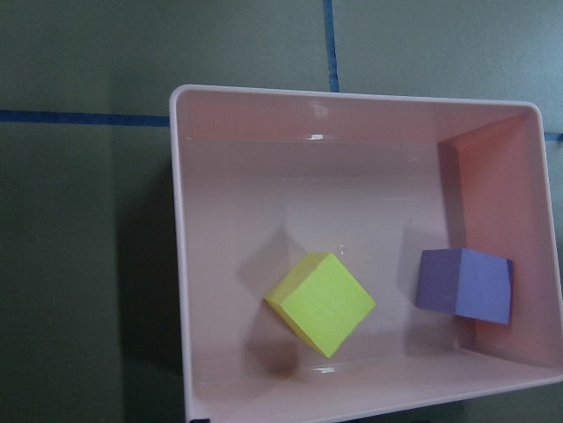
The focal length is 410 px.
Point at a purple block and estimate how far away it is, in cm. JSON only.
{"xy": [466, 282], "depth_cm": 37.8}
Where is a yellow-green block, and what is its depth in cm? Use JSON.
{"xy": [319, 299], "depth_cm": 33.9}
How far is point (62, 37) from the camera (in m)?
0.36
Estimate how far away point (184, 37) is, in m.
0.40
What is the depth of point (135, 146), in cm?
37.1
